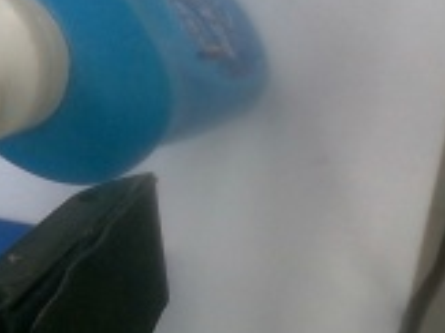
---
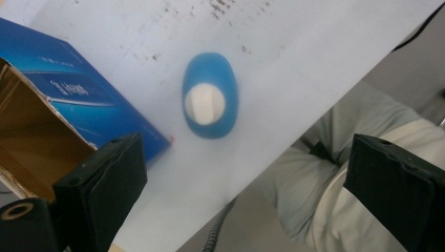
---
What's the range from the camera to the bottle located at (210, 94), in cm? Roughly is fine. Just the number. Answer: 18
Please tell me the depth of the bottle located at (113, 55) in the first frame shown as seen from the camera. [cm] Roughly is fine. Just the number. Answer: 14
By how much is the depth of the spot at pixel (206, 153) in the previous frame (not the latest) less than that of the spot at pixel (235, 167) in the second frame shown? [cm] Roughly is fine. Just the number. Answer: 6
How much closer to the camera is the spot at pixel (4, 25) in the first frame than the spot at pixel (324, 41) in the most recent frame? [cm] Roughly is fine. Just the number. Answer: 23
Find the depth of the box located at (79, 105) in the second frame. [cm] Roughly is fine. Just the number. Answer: 26
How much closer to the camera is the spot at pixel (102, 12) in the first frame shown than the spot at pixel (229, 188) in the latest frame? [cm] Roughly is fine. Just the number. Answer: 24
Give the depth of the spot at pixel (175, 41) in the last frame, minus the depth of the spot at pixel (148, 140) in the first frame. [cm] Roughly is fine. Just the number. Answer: 22
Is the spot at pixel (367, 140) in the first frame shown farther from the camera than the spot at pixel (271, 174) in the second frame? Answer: no
